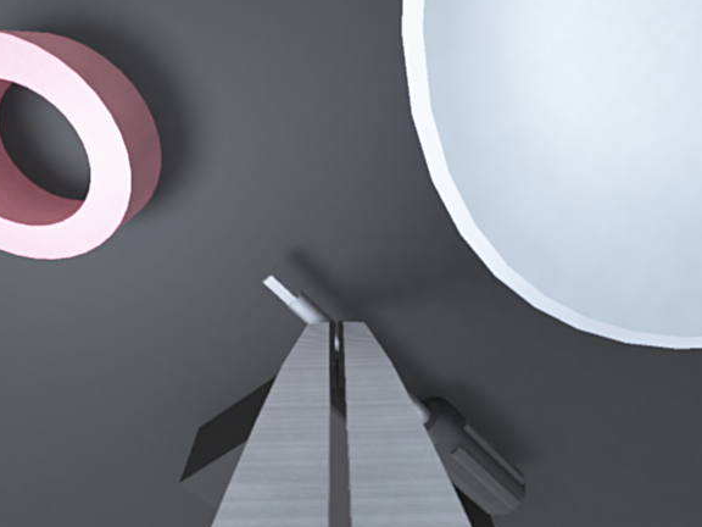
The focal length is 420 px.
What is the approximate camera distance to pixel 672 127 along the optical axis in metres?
0.11

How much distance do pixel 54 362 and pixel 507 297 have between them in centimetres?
15.0

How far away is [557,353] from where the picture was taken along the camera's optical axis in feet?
0.47

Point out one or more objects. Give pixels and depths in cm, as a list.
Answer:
- screwdriver (443, 426): 13.5 cm

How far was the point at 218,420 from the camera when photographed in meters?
0.15

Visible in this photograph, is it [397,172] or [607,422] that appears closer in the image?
[397,172]

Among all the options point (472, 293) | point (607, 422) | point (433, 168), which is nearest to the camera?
point (433, 168)

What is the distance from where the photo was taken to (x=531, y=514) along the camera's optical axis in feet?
0.60

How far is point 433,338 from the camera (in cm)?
14.0

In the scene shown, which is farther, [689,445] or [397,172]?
[689,445]

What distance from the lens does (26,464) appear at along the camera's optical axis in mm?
160

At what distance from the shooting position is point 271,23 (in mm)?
98

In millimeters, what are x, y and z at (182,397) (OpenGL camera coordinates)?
(-59, -47, -147)

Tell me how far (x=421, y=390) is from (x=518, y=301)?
0.05m

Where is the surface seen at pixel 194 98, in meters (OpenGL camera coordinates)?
(-0.039, 0.041, -0.104)

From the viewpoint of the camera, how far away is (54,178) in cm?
11.1

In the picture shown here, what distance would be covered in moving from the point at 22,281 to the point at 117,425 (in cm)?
6.2

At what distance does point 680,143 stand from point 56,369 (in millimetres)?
196
